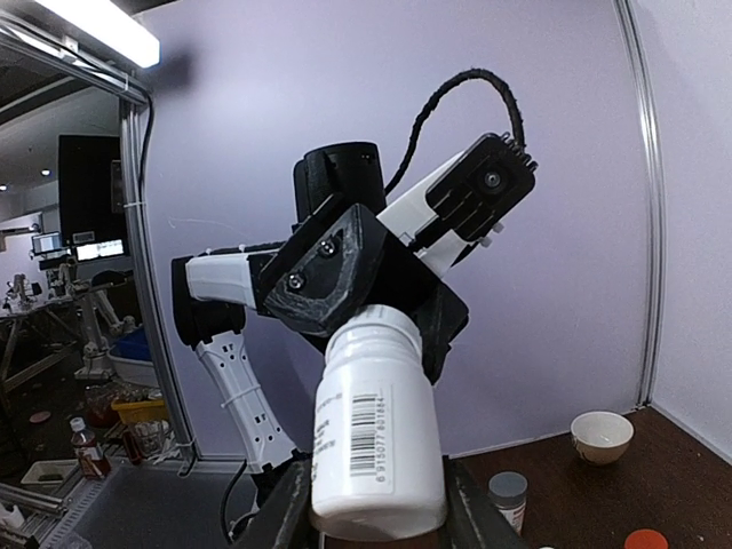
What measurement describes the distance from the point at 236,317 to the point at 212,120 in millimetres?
355

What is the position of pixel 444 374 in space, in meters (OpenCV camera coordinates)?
(0.135, 0.191, 0.698)

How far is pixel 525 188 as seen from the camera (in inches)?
6.88

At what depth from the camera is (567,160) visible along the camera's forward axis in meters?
0.644

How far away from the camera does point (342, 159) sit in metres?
0.260

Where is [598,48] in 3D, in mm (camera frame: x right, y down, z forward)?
(465, -456, 609)

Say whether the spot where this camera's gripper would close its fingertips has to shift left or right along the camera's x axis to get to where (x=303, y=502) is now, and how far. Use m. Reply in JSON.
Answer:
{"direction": "left", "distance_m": 0.016}

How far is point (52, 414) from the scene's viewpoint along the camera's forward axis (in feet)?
7.151

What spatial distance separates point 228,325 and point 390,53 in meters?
0.512

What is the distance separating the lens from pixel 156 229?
2.059ft

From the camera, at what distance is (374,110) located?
61.5cm

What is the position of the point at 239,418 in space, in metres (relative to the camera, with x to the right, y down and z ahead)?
(-0.171, 0.189, 0.459)

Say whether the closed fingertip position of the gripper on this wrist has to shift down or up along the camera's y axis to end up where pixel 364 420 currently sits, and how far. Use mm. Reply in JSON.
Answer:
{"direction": "up", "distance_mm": 21}

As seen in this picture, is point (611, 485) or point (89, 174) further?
point (89, 174)

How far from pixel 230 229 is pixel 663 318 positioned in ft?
2.947

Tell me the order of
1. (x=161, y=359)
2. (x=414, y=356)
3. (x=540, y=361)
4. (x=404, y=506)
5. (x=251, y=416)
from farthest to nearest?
(x=540, y=361), (x=161, y=359), (x=251, y=416), (x=414, y=356), (x=404, y=506)

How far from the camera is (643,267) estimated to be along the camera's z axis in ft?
2.256

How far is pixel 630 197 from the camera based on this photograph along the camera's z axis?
0.663 m

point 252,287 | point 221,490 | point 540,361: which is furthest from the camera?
point 540,361

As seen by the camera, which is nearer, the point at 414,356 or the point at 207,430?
the point at 414,356

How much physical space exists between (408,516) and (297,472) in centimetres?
3.0

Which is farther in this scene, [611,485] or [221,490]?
[221,490]

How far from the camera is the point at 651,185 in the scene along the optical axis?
2.145 ft

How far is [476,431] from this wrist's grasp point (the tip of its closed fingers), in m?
0.714

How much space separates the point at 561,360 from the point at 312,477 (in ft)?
2.473

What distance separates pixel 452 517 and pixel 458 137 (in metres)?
0.638

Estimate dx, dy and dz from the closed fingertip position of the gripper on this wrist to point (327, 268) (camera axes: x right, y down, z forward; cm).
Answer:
(-2.1, -5.6, 7.9)
